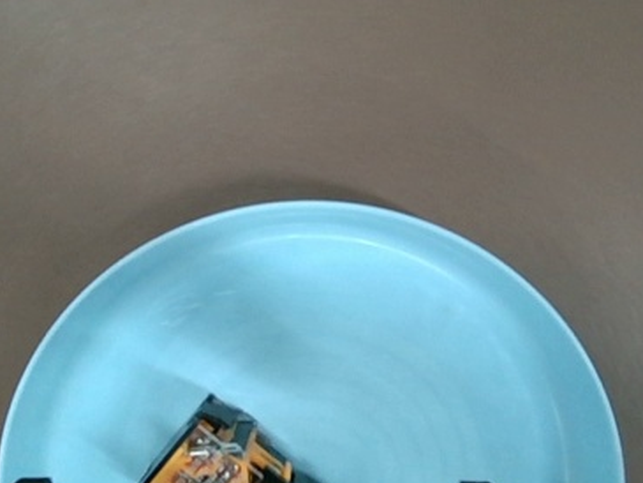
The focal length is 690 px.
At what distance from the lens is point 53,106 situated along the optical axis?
20.4 cm

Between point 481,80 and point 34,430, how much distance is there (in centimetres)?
17.3

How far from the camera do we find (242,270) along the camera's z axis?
20.7cm

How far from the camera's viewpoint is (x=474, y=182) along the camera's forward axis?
0.212 metres

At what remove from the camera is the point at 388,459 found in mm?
218

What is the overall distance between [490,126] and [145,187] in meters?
0.107

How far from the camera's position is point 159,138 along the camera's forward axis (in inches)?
8.13

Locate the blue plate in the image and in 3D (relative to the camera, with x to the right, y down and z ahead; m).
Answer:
[344, 305], at (0.007, 0.020, 0.210)

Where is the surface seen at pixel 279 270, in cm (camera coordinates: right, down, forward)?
(-1.3, 0.9, 20.8)

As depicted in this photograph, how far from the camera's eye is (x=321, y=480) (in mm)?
218

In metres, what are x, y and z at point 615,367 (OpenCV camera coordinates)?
(0.094, 0.041, 0.221)

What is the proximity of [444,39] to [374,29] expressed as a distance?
0.070 ft

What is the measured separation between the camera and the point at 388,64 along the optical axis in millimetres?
207

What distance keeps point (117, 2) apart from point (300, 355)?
0.393 ft

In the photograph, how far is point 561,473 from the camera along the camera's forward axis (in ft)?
0.700
